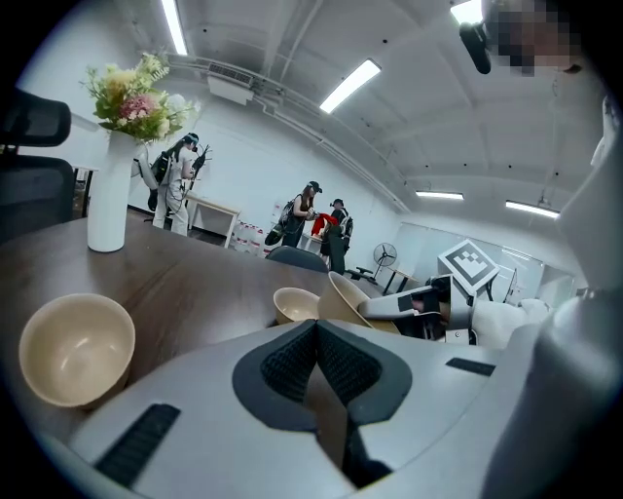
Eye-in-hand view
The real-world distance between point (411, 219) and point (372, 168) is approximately 219 cm.
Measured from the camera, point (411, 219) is 429 cm away.
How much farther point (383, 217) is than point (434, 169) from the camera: 148 cm.
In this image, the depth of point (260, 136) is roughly 250 cm.
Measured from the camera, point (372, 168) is 354 cm away.
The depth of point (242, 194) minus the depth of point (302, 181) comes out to -41 cm.
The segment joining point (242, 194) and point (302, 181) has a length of 130 cm.
